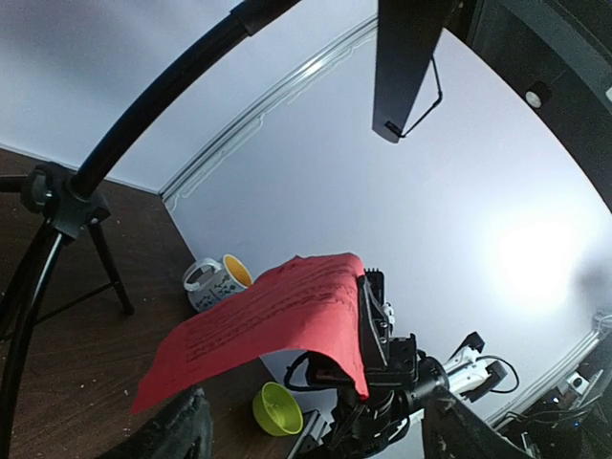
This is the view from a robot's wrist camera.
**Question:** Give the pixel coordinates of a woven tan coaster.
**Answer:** Not in the image.

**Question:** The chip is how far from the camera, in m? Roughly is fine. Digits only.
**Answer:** No chip in this image.

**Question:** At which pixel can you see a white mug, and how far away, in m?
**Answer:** column 215, row 279, 0.61 m

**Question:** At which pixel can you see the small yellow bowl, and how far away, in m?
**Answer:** column 282, row 409, 0.59 m

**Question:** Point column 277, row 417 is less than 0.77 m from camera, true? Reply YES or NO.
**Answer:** YES.

